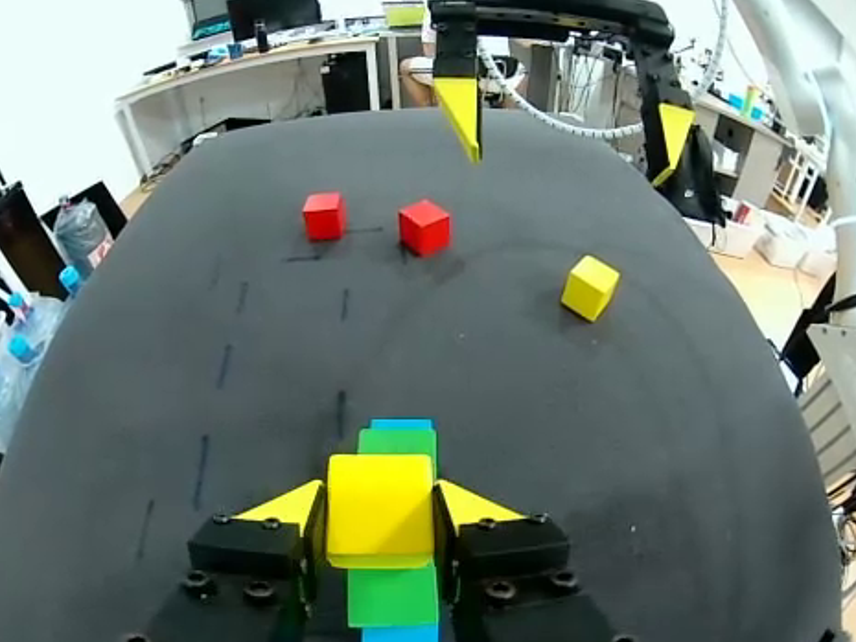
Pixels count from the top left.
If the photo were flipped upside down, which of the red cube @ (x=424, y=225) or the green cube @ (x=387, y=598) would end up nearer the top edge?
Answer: The green cube
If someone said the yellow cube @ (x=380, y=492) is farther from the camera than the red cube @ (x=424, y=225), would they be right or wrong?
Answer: Wrong
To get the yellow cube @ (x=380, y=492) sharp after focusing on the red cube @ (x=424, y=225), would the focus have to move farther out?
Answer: No
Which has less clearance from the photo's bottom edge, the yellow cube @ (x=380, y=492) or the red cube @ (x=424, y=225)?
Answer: The yellow cube
